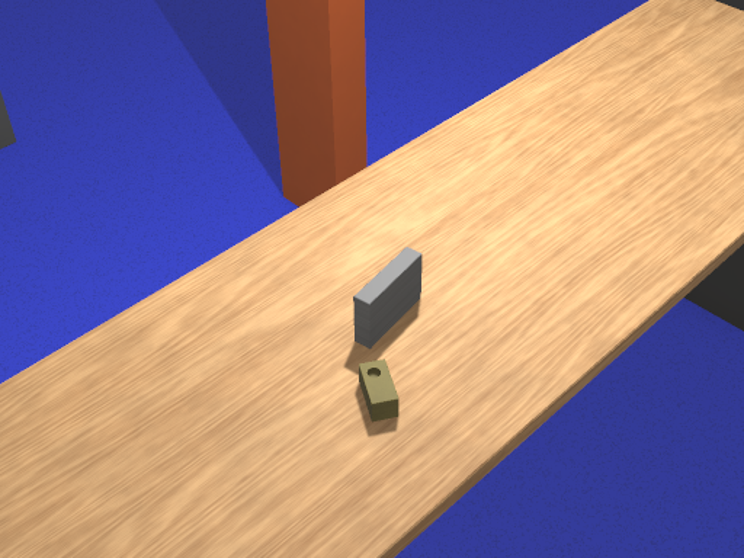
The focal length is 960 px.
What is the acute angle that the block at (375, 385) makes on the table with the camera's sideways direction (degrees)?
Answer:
about 76°
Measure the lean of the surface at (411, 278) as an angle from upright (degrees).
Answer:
about 0°
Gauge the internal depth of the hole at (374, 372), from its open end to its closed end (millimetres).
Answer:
about 8 millimeters
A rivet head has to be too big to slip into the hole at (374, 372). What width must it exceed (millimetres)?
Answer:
about 17 millimeters
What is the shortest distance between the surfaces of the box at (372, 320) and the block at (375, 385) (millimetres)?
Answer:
about 50 millimeters
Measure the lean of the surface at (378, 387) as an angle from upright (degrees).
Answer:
about 90°
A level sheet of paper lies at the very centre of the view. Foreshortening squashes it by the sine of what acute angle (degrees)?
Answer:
about 43°
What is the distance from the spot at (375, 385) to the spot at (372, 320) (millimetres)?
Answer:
about 98 millimeters
